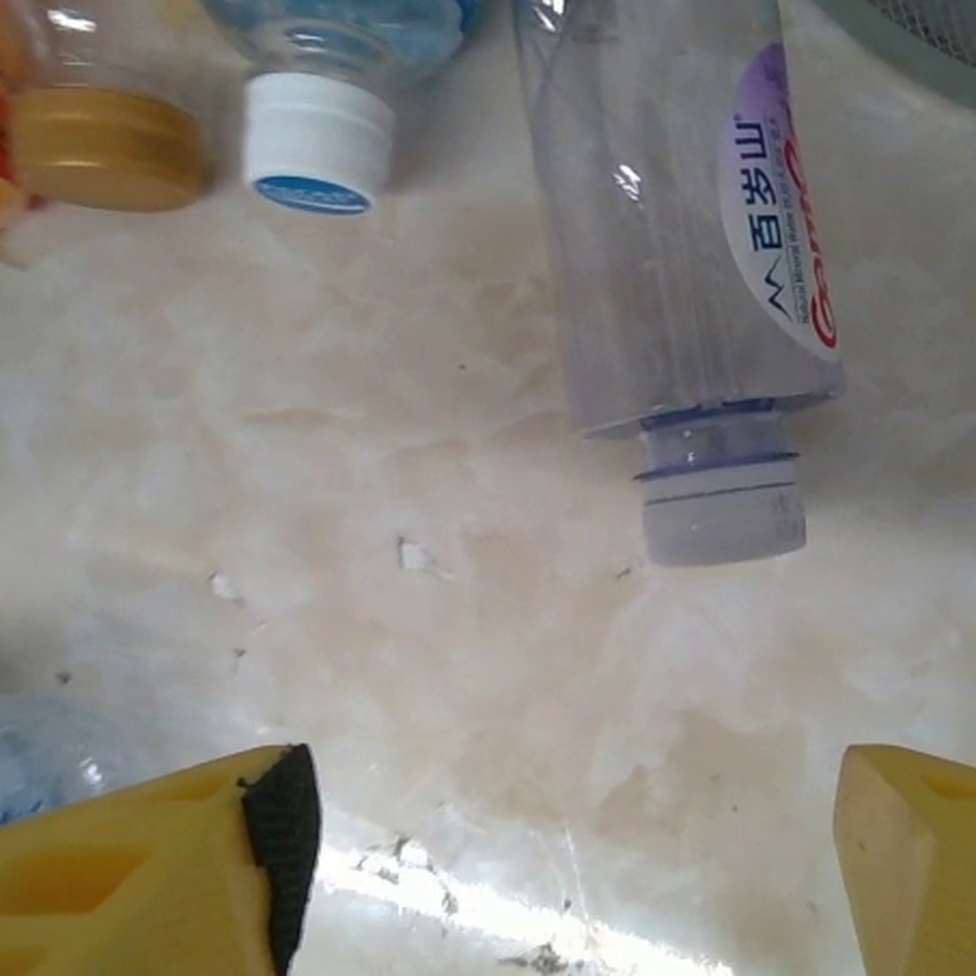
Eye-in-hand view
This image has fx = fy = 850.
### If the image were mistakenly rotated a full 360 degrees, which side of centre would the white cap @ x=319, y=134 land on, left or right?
Left.

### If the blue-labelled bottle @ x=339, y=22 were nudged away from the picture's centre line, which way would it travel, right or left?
Left.

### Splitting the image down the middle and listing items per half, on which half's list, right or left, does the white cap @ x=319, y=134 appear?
Left.

